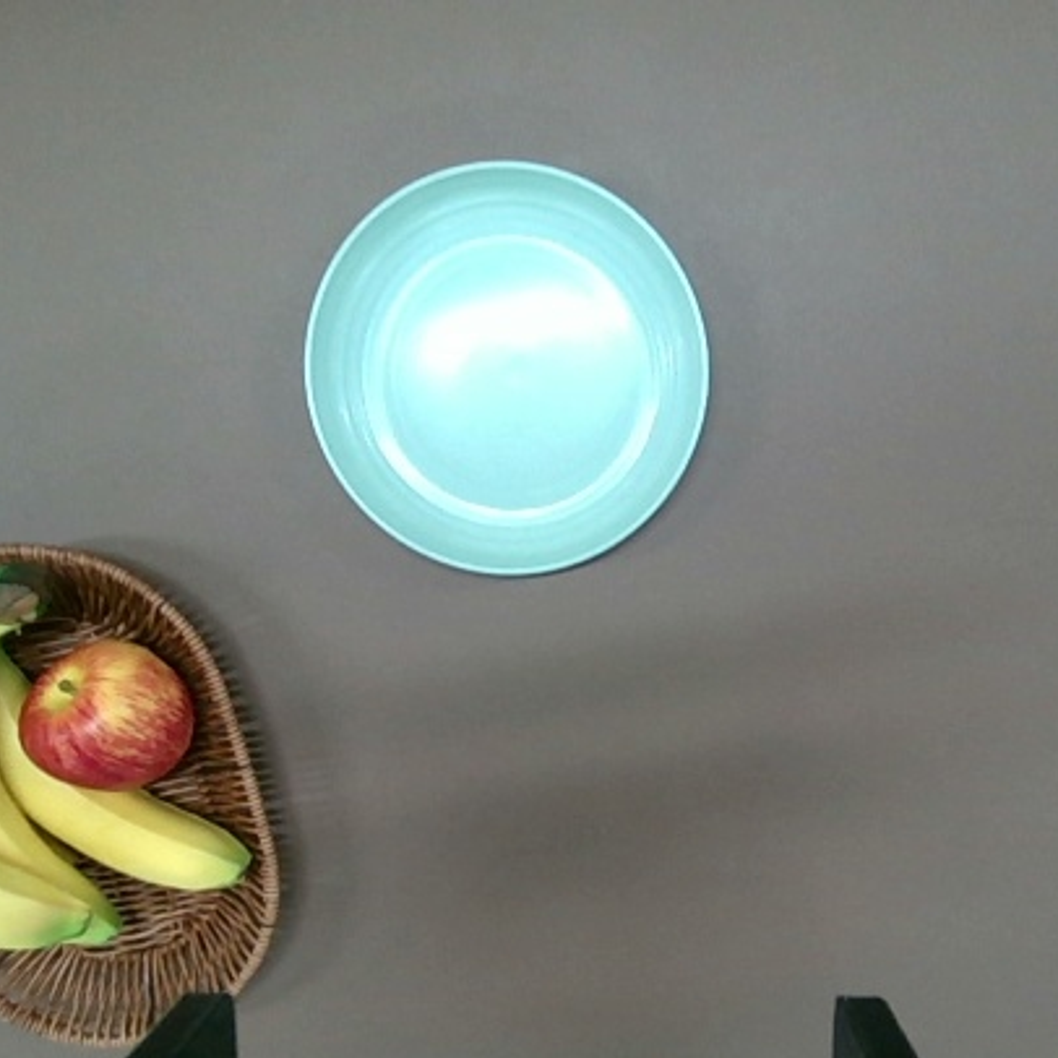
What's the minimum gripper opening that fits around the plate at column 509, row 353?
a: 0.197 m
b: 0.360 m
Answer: a
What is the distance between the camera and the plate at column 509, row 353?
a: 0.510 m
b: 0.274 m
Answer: a
